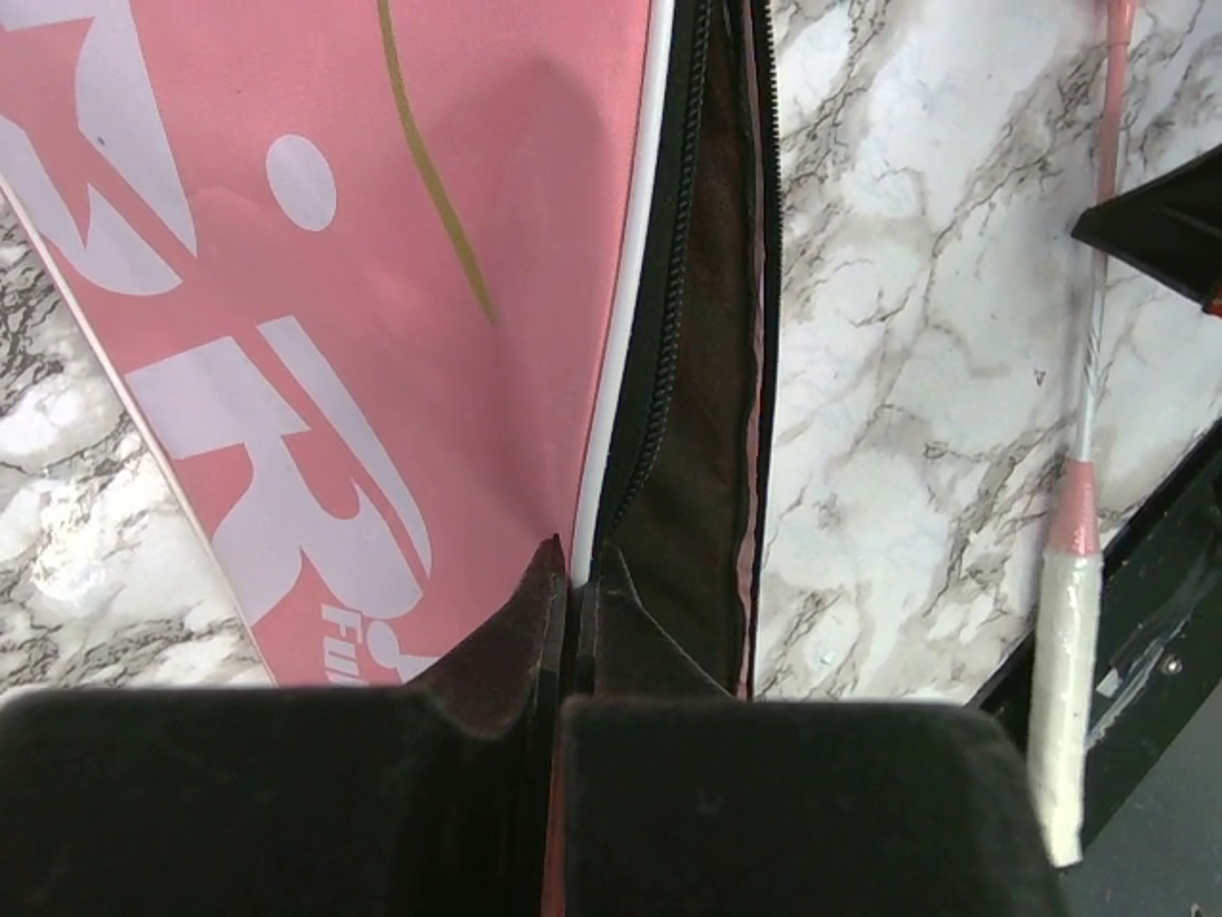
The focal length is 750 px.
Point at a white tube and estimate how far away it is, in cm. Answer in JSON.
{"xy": [1072, 587], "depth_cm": 37.1}
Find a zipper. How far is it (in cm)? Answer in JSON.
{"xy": [673, 300], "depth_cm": 12.1}
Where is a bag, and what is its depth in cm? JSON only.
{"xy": [417, 272], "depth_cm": 20.9}
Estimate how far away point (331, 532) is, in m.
0.244
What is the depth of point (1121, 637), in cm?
41.1
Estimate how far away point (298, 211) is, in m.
0.216
